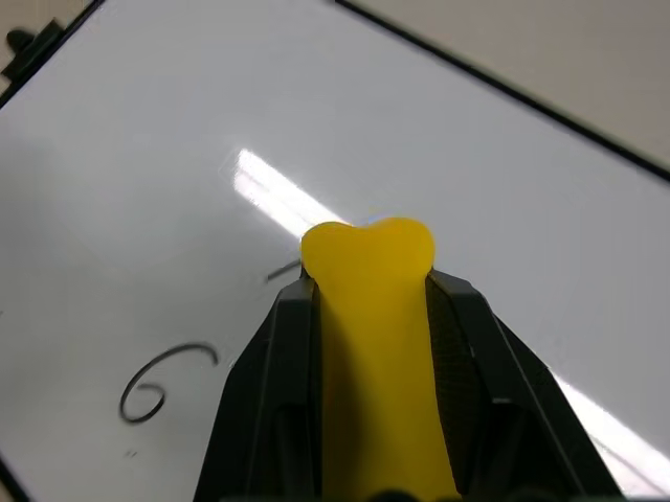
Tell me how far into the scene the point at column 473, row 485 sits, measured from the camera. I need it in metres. I'd estimate 0.069 m.
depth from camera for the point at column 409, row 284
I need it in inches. Roughly 3.8 in.
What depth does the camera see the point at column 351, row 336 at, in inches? Maybe 3.6 in.
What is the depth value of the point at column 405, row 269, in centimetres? Somewhere near 9.9 cm.
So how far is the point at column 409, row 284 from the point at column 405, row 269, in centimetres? Estimated: 0.4 cm.
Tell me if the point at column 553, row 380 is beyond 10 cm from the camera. No
